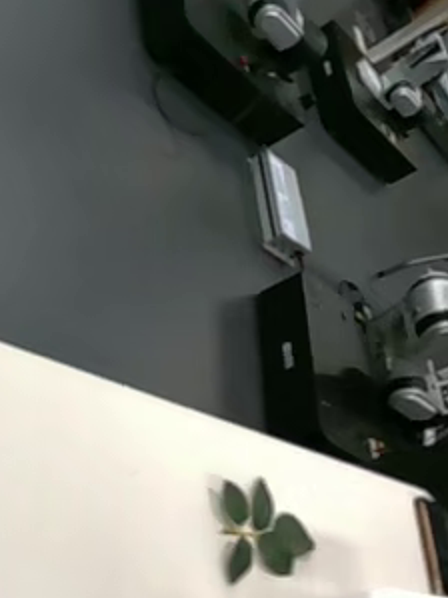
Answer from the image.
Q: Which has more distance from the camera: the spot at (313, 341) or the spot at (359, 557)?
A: The spot at (313, 341).
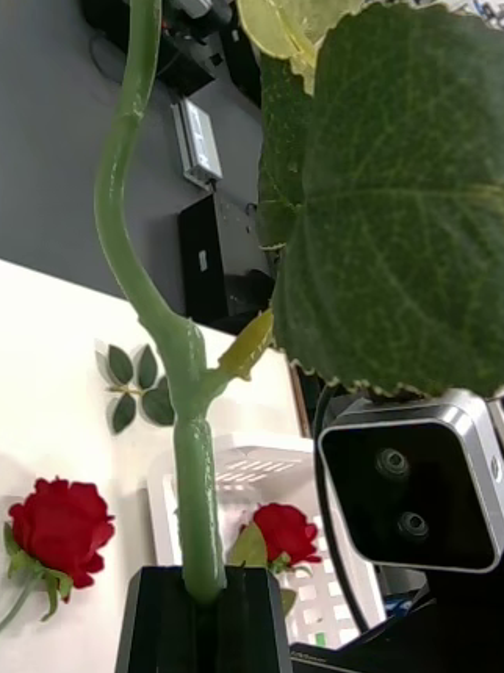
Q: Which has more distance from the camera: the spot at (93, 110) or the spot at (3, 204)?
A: The spot at (93, 110).
